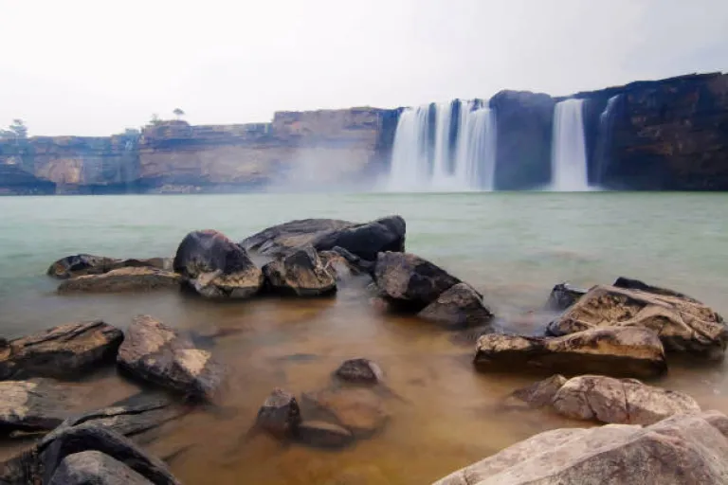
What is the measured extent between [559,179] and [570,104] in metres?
6.65

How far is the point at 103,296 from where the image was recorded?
612 cm

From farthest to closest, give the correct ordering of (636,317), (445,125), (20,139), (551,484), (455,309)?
1. (20,139)
2. (445,125)
3. (455,309)
4. (636,317)
5. (551,484)

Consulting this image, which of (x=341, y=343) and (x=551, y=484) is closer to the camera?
(x=551, y=484)

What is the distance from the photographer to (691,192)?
124 ft

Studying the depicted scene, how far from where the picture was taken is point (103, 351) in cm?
374

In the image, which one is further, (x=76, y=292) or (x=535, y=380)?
(x=76, y=292)

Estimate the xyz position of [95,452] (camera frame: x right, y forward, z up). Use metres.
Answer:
(-1.05, 1.80, -0.82)

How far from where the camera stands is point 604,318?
4113 mm

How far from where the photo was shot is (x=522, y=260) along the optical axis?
900cm

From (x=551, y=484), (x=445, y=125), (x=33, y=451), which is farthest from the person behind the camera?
(x=445, y=125)

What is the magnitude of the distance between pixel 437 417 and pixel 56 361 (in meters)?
2.91

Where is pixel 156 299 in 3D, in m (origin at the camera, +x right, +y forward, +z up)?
(-2.68, 5.95, -0.74)

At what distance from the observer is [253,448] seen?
253cm

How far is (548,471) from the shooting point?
1.31m

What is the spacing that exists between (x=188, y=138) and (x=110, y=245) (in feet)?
170

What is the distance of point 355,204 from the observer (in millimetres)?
32500

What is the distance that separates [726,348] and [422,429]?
9.96 feet

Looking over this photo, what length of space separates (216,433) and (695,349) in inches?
151

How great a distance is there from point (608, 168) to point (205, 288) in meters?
43.7

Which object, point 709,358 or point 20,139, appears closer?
point 709,358

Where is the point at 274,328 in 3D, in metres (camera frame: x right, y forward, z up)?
(-0.92, 4.72, -0.88)

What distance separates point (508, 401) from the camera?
307 centimetres
